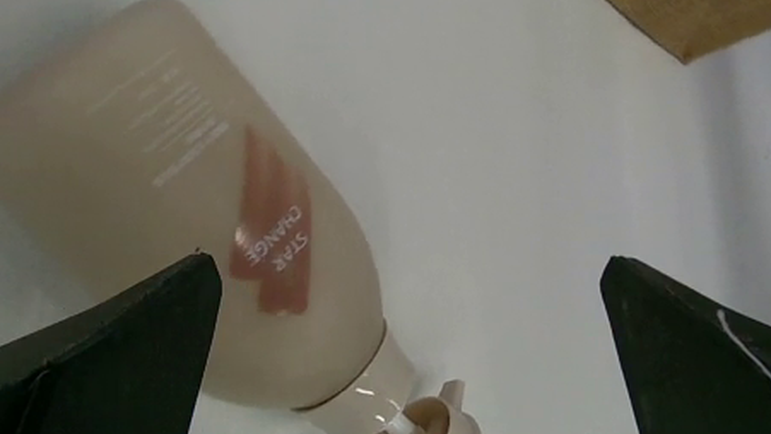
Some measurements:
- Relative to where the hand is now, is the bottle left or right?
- left
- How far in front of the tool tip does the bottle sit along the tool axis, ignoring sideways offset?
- 1.4 inches
